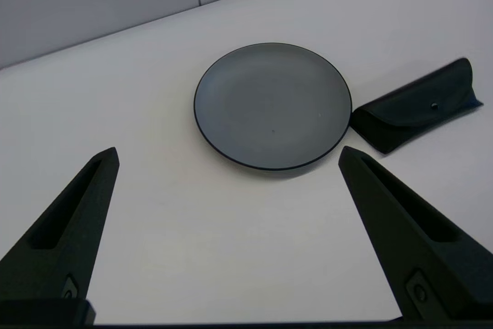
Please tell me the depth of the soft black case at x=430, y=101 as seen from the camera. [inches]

15.1

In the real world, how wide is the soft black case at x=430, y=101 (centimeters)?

6.6

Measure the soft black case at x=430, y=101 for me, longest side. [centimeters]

16.3

